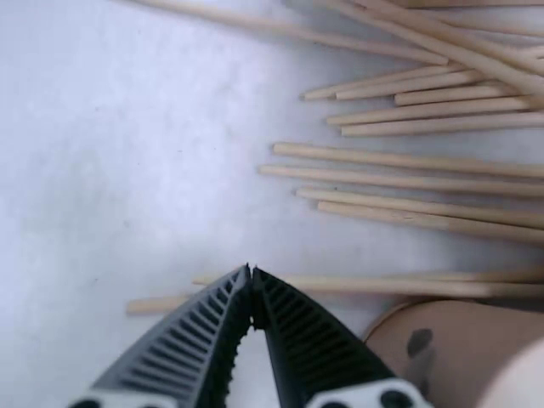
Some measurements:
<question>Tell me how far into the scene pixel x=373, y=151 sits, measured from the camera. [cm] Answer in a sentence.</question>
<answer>In camera coordinates, pixel x=373, y=151 has a depth of 15.6 centimetres.</answer>
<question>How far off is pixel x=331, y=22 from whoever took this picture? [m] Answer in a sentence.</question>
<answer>The estimated depth of pixel x=331, y=22 from the camera is 0.172 metres.</answer>
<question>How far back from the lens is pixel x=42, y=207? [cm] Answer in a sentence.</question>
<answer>The distance from the camera to pixel x=42, y=207 is 17.1 centimetres.</answer>
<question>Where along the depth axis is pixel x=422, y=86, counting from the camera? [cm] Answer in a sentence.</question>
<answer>In camera coordinates, pixel x=422, y=86 has a depth of 15.8 centimetres.</answer>
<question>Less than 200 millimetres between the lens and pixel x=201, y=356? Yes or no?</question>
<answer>Yes.</answer>
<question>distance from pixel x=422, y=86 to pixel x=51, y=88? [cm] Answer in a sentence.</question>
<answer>The distance separating pixel x=422, y=86 and pixel x=51, y=88 is roughly 16.7 centimetres.</answer>
